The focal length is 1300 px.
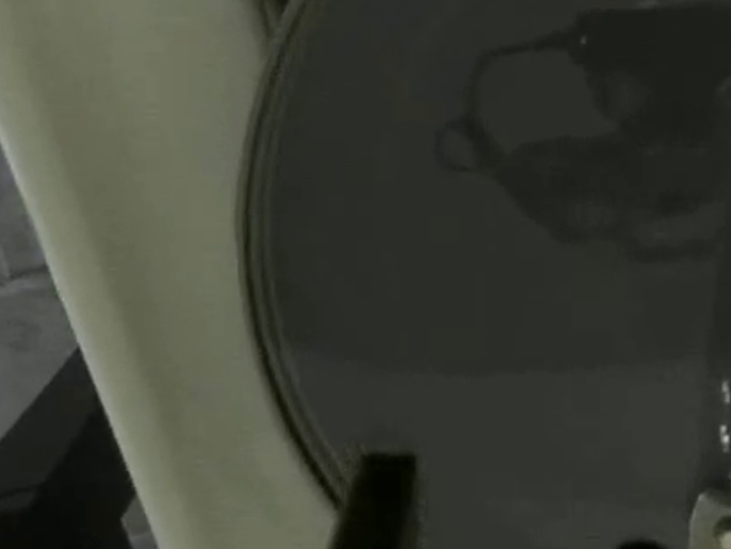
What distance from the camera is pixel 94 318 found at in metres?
0.355

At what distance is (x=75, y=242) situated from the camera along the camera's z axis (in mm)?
349

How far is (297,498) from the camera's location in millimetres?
370

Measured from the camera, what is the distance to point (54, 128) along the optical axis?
13.35 inches

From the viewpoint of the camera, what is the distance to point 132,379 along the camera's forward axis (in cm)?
35.9

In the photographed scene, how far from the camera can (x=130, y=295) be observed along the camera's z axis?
1.157 ft
